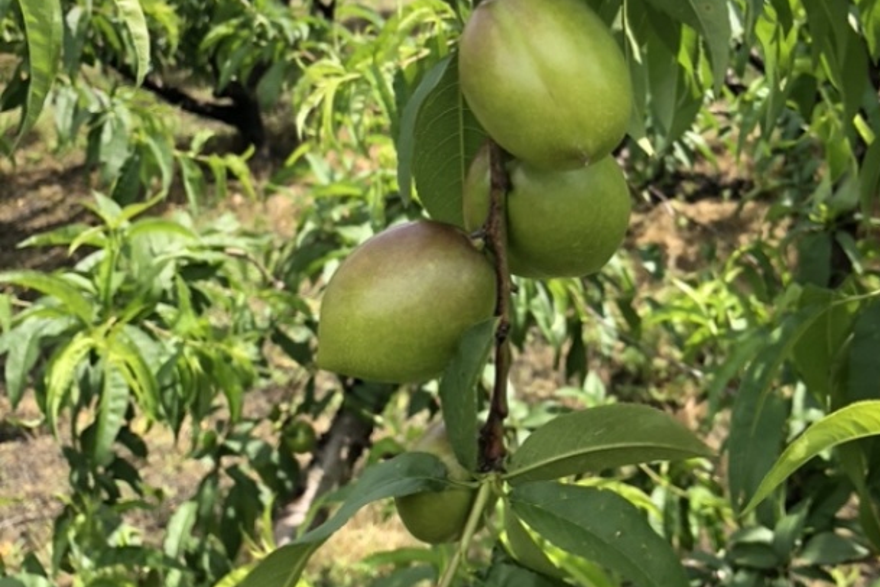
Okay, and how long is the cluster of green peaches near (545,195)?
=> 133mm
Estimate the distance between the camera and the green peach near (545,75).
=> 414mm
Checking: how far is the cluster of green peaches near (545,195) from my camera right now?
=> 438mm
